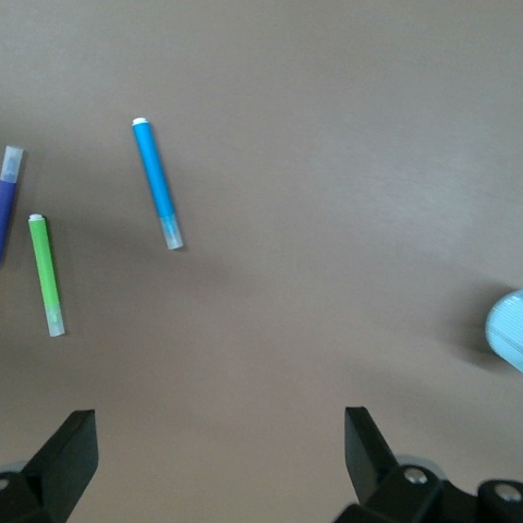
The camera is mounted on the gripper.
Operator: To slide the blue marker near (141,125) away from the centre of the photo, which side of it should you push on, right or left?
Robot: Right.
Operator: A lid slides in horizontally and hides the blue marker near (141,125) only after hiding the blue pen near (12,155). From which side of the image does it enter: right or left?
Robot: Left.
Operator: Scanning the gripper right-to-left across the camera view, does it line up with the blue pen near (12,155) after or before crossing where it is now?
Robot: After.
